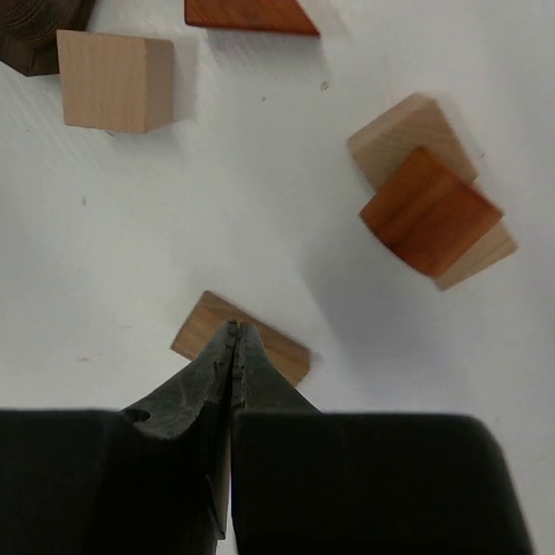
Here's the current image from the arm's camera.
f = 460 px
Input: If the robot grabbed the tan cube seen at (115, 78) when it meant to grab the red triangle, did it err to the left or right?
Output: Left
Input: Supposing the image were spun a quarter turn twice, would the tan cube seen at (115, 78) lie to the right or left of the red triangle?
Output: Right
